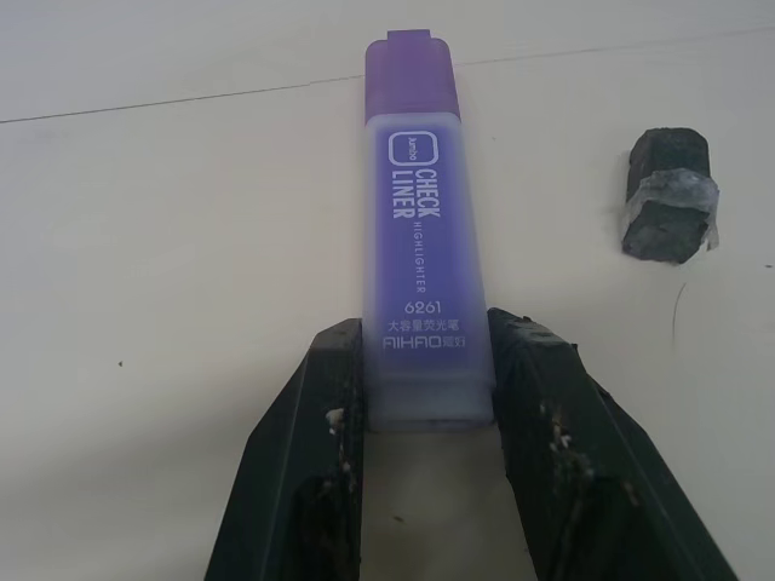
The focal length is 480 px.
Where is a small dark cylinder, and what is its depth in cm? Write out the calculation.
Pixel: (666, 210)
Endpoints: (669, 128), (669, 263)
Apparent size = 263 - 128 = 135 px
Real size: about 3.3 cm
Distance from the camera = focal length * real size / apparent size = 480 * 3.3 / 135 = 11.7 cm
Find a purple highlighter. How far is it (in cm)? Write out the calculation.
Pixel: (420, 254)
Endpoints: (369, 230), (475, 228)
Apparent size = sqrt((475 - 369)^2 + (230 - 228)^2) = 106 px
Real size: about 2.4 cm
Distance from the camera = focal length * real size / apparent size = 480 * 2.4 / 106 = 10.9 cm
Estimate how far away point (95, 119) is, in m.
0.158
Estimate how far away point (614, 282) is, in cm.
11.7
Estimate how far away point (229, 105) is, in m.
0.155
